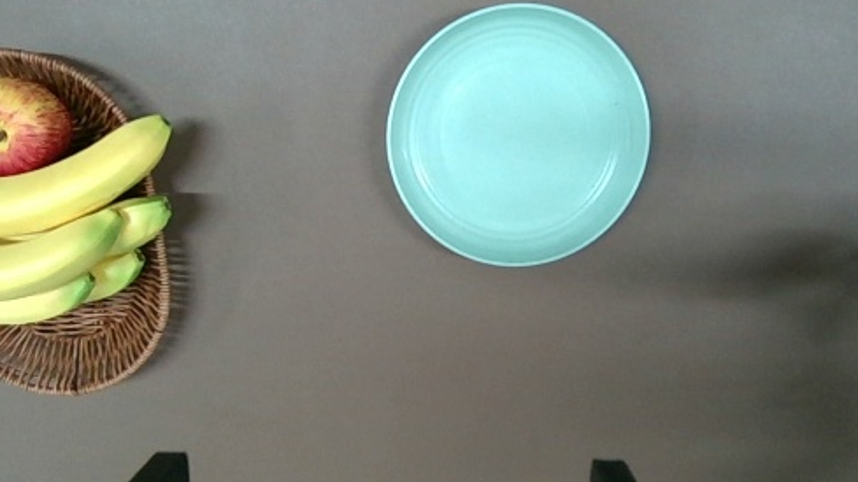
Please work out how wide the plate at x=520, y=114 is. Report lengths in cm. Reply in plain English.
20 cm
